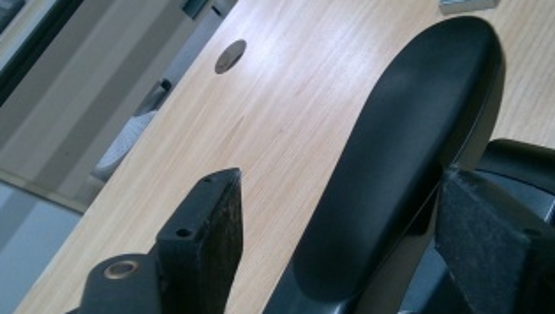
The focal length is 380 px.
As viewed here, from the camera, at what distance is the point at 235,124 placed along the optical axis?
1.208 ft

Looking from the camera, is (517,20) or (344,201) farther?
(517,20)

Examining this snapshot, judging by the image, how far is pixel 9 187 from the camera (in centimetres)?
123.2

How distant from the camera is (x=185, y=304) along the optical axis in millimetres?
74

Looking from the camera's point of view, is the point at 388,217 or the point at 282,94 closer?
the point at 388,217

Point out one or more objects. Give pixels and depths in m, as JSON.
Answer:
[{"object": "glossy black stapler", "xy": [404, 164], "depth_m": 0.091}]

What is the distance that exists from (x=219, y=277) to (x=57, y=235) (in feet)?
4.861

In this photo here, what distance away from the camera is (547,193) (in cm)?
15.1

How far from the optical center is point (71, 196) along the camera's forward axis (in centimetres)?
139.0

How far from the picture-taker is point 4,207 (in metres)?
1.236

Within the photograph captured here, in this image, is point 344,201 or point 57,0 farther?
point 57,0

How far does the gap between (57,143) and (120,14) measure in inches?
19.00

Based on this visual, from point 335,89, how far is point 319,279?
0.216m

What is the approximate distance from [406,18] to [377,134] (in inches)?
8.35

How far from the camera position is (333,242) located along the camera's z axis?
0.106 meters

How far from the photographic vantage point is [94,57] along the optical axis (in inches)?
52.50

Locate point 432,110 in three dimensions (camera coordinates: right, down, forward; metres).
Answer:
(0.043, -0.013, 0.104)

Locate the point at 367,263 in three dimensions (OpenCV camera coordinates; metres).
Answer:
(0.024, 0.028, 0.097)
